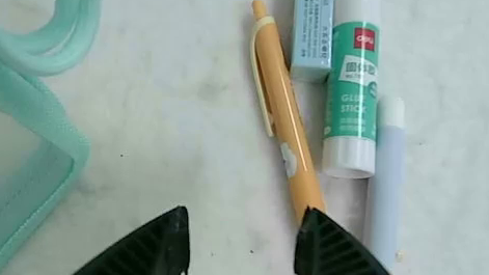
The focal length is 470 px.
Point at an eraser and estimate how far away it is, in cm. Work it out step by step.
Location: (314, 6)
Edge pixels: (294, 9), (332, 11)
Span in the image = √((332 - 294)² + (11 - 9)²) = 38 px
Physical span ≈ 1.5 cm
Depth = focal length · physical span / span in the image = 470 · 1.5 / 38 = 18.6 cm
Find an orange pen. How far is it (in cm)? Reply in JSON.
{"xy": [286, 135], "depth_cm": 18.6}
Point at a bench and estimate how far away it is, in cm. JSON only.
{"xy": [182, 35], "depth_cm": 20.3}
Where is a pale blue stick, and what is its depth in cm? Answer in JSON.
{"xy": [385, 182], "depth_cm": 18.0}
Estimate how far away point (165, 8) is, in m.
0.20
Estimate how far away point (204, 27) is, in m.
0.20
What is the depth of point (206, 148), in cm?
19.2
